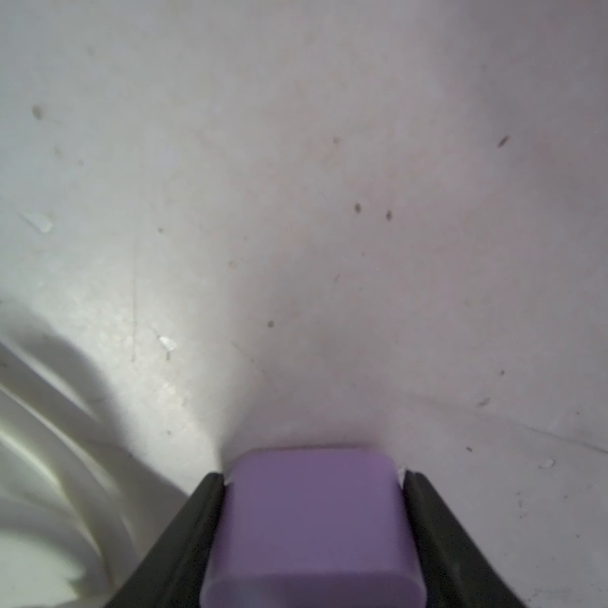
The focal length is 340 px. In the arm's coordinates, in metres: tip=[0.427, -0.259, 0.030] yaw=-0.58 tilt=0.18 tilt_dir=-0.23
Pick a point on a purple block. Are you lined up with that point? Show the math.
Purple block: at (311, 532)
Spot straight below the gripper: (319, 492)
Gap right in the image ≈ -0.004 m
Gap up in the image ≈ 0.008 m (measured in the arm's xy plane; from this camera angle, the point appears below the landing spot)
Image right, in the arm's axes = (cos(yaw), sin(yaw)) = (cos(-0.58), sin(-0.58)) = (0.836, -0.548)
Image up, in the arm's axes = (-sin(yaw), cos(yaw)) = (0.548, 0.836)
Move = gap right * image right + gap up * image up = -0.004 * (0.836, -0.548) + 0.008 * (0.548, 0.836) = (0.001, 0.009) m
New position = tip + move = (0.427, -0.259) + (0.001, 0.009) = (0.428, -0.250) m
Length of the move = sqrt(0.001^2 + 0.009^2) = 0.009 m
Lined up (within 0.02 m)? 0.009 < 0.02, so yes
